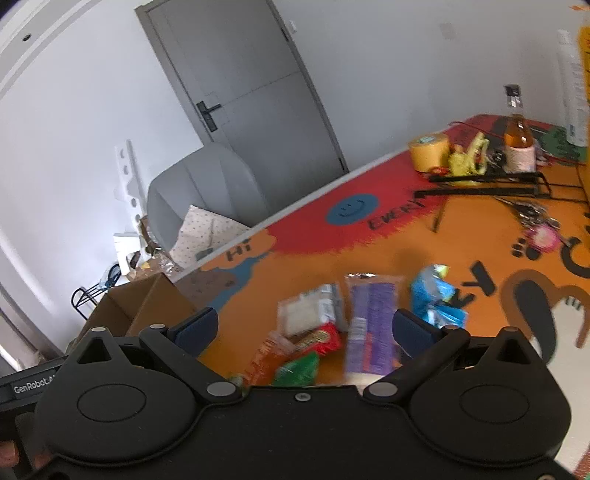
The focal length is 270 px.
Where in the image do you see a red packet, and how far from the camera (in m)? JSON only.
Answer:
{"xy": [316, 339], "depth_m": 0.249}

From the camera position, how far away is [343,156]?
2022 millimetres

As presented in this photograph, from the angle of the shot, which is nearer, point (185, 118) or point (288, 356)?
point (288, 356)

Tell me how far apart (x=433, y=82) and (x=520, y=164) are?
63.2 cm

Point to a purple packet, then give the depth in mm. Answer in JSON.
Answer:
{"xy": [372, 325], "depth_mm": 227}

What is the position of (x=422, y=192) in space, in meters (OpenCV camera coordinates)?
(0.181, -0.078, 0.386)

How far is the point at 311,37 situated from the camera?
4.260 ft

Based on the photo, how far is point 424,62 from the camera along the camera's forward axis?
72.8 centimetres

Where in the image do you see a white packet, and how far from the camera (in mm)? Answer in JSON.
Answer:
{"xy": [309, 314], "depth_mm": 274}

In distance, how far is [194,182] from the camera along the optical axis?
1.04 meters

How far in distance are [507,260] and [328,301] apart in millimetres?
203

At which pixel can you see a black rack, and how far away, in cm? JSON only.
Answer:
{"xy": [483, 181], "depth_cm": 35.2}

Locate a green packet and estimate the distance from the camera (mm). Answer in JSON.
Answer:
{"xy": [298, 369], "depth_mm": 209}

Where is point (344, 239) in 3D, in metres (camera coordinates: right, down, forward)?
(0.060, -0.007, 0.401)

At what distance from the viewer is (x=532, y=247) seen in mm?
230

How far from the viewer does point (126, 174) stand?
1.55 m

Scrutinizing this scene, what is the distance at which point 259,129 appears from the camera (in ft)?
5.82

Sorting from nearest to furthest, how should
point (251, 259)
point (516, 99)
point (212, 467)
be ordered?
1. point (212, 467)
2. point (516, 99)
3. point (251, 259)

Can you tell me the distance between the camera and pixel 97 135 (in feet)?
4.57

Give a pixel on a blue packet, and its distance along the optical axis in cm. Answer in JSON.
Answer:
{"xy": [435, 295], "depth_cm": 22.5}

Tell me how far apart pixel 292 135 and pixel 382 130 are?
0.78 metres

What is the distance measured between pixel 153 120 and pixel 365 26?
1.42m

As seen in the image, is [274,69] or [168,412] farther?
[274,69]
